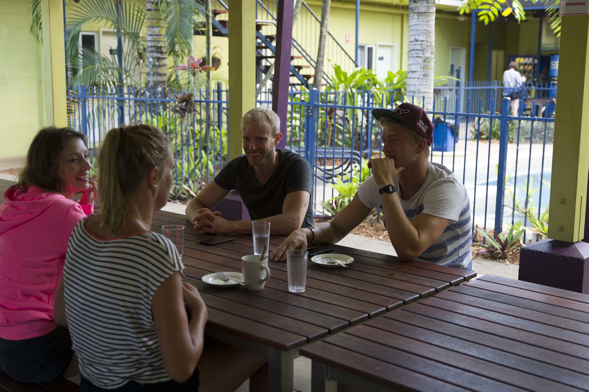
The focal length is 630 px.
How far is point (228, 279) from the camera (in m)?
2.410
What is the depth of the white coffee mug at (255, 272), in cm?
227.1
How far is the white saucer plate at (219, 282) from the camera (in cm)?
239.9
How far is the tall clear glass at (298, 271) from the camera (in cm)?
225.6
